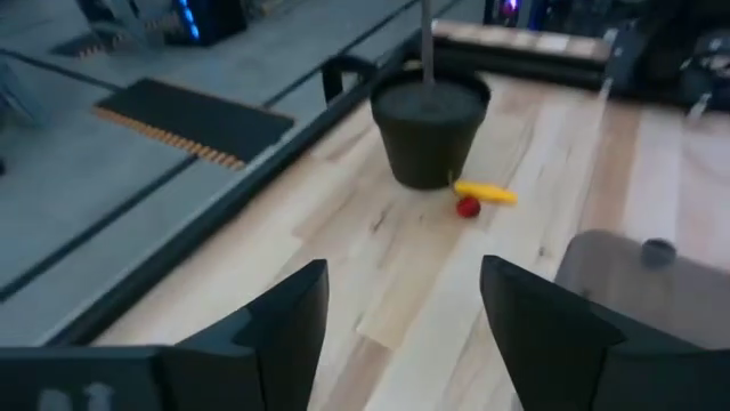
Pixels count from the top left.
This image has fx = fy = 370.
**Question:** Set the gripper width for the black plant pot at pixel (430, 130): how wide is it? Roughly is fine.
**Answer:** 9 cm

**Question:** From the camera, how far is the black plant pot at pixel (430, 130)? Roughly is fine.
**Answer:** 34 cm

